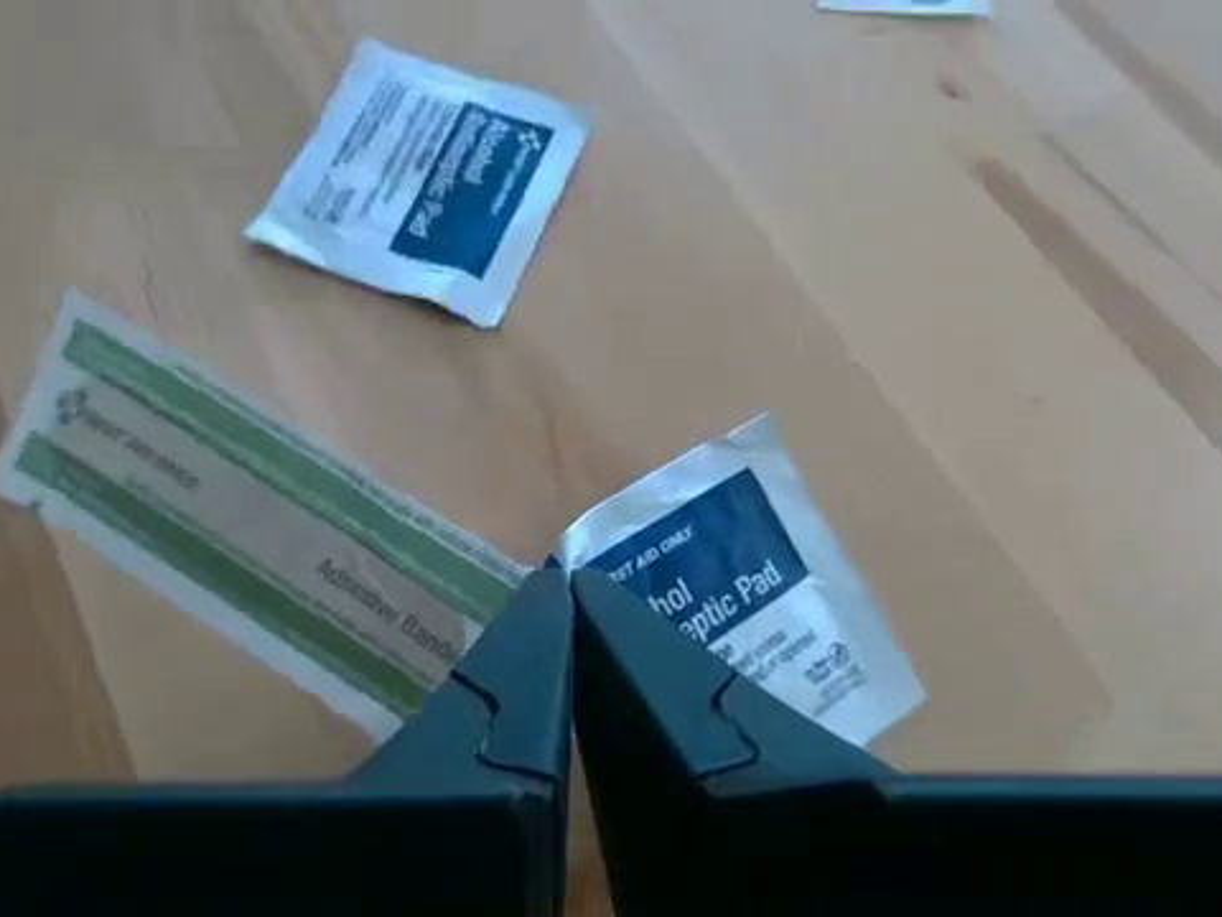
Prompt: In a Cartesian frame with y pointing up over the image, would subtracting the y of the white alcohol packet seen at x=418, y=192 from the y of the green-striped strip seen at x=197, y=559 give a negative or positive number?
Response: negative

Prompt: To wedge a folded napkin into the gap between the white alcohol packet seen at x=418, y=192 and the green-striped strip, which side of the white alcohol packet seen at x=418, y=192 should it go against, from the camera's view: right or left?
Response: left

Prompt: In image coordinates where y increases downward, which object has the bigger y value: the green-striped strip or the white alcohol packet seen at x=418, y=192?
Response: the green-striped strip

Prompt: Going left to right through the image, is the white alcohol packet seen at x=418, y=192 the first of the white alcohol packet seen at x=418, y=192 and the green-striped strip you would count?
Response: no

